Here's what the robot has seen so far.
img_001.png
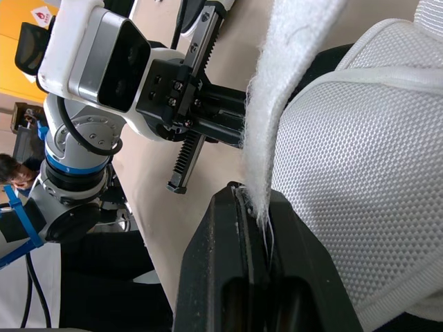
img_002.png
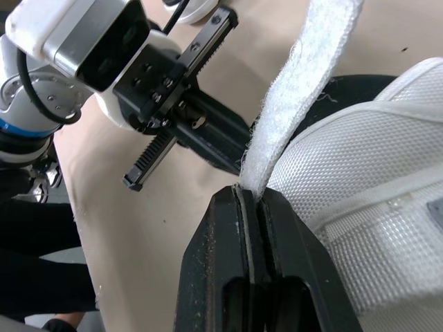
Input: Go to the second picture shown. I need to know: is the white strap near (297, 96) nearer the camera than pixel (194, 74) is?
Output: Yes
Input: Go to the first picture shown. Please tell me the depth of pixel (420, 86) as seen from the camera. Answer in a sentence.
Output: That's 8.7 cm.
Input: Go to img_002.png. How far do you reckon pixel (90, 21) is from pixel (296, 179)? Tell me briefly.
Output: Just about 10.5 cm.
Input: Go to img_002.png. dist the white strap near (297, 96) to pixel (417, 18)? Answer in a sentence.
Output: It's about 13.0 cm.
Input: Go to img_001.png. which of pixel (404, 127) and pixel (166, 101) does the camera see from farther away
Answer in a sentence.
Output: Pixel (166, 101) is the more distant one.
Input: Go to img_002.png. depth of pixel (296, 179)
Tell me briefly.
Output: Estimated at 9.0 cm.
